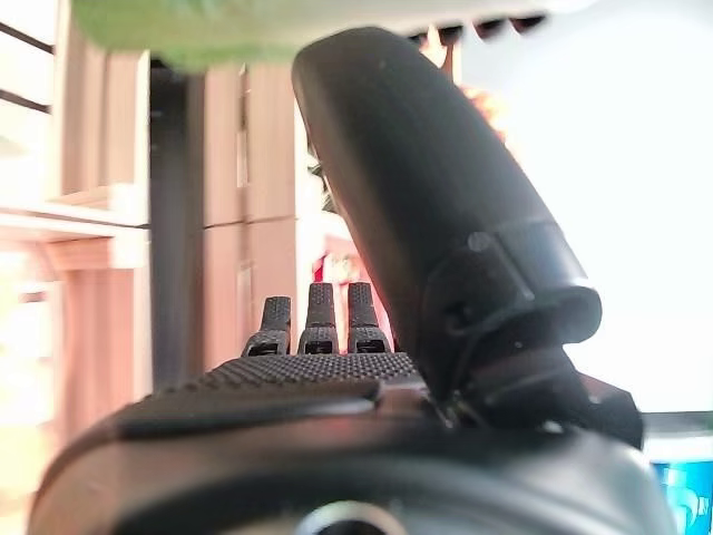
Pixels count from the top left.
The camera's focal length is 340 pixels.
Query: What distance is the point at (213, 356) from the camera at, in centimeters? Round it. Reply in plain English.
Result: Relative to the camera, the point at (213, 356) sits at a depth of 35 centimeters.
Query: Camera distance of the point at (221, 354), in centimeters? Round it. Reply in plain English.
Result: From the viewpoint of this photo, the point at (221, 354) is 35 centimeters away.
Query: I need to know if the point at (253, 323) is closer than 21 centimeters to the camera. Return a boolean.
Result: False
